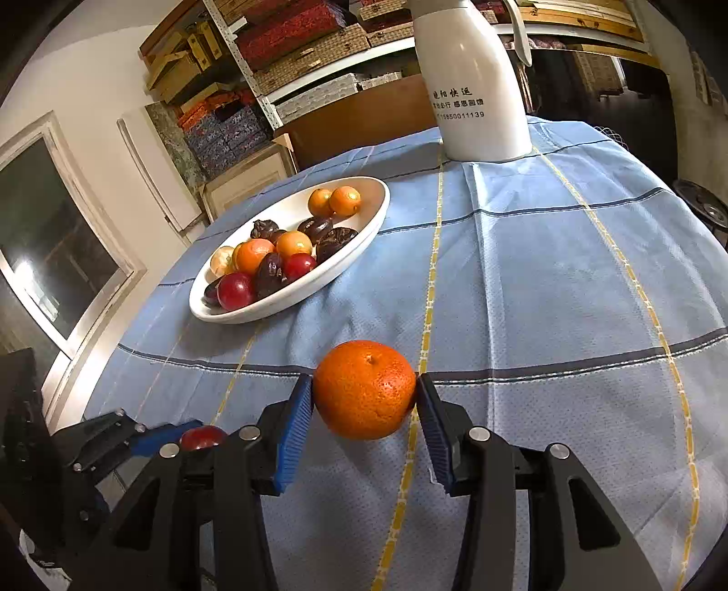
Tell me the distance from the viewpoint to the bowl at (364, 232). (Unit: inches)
approx. 8.5 in
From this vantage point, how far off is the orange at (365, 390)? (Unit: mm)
approx. 105 mm
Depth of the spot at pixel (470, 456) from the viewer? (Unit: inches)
approx. 2.8 in
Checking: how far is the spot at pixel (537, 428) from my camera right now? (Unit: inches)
approx. 4.2 in
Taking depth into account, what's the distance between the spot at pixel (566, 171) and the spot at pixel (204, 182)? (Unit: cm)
approx. 176.8 cm
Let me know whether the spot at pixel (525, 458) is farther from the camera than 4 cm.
yes
